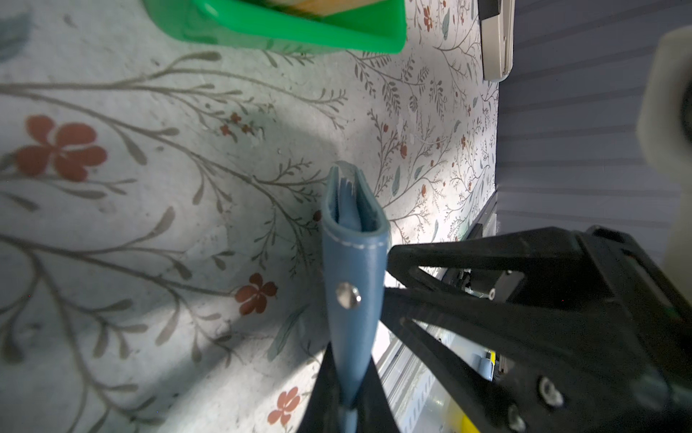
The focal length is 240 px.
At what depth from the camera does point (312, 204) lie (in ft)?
0.42

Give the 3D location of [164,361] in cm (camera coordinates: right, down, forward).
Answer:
(-6.2, 4.6, 8.3)

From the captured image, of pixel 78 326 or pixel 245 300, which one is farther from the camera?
pixel 245 300

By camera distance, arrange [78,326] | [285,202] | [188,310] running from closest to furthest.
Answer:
[78,326] → [188,310] → [285,202]

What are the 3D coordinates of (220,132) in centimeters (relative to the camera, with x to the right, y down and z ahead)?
(-4.7, -2.9, 9.0)

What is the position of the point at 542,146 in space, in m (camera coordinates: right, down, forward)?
(0.423, -0.142, 0.523)

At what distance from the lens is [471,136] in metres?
0.37

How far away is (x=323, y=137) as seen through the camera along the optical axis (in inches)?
5.13

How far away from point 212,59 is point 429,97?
203 mm

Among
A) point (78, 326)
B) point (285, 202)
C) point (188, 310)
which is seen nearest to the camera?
point (78, 326)

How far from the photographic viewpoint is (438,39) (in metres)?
0.24

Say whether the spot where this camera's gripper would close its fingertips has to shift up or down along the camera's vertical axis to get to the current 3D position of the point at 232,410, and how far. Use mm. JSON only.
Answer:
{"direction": "down", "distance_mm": 26}

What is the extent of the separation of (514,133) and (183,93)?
65.0 cm

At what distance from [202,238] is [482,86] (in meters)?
0.46

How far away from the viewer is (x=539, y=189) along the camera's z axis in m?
0.55

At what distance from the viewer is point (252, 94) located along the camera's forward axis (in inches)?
3.86

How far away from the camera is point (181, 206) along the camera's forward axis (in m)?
0.08

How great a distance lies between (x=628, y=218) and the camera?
0.48 meters

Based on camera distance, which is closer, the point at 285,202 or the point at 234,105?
the point at 234,105

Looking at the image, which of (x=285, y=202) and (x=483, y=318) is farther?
(x=285, y=202)

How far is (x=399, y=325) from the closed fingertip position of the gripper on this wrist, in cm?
2.8

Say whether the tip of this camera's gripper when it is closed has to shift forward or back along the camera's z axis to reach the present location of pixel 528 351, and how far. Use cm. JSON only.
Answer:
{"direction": "back", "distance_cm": 2.0}

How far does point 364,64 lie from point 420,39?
0.09 metres

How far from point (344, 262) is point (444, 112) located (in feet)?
0.87

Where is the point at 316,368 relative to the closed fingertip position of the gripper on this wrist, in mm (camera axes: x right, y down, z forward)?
(-17, 32, 49)

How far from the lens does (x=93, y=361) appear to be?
6.9 cm
